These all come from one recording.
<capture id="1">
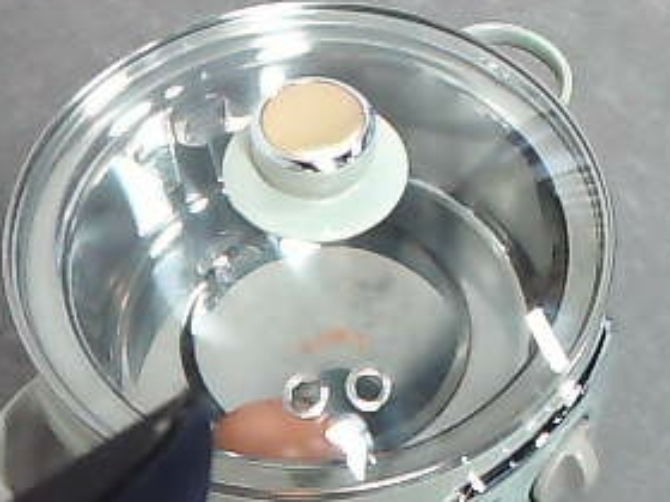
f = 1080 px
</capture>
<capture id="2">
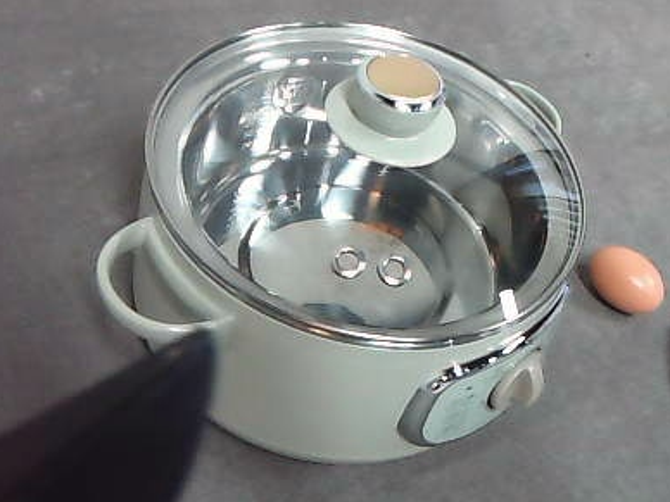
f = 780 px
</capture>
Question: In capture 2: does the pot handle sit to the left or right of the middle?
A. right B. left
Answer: B. left

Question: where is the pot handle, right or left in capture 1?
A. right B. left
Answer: A. right

